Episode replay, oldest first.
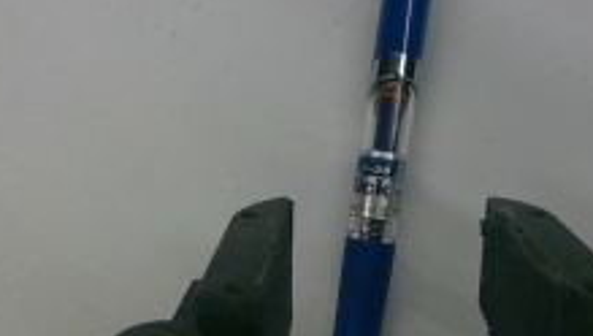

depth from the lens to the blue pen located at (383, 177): 133 mm
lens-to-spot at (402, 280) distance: 141 mm
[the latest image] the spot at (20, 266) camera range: 153 mm
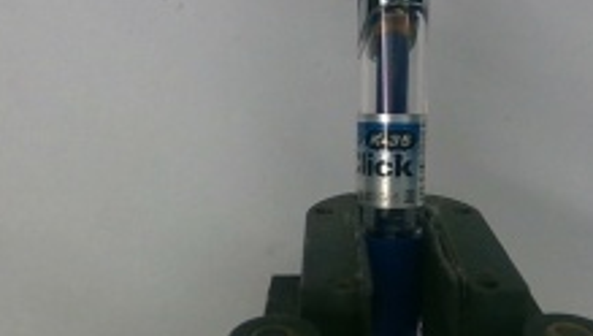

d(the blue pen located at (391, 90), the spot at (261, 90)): 69 mm
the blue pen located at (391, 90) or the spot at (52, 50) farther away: the spot at (52, 50)
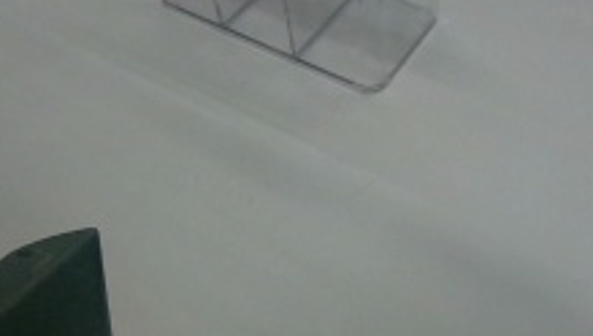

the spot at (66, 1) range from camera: 309 mm
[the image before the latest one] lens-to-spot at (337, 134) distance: 142 mm
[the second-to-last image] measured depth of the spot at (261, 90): 145 mm
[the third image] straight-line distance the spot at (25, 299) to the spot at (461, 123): 196 mm
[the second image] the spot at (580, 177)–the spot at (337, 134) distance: 59 mm
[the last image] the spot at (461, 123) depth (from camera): 237 mm
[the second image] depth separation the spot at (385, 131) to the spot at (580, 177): 55 mm
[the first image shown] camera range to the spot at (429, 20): 148 mm
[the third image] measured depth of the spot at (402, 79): 254 mm
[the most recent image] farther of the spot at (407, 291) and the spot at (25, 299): the spot at (407, 291)
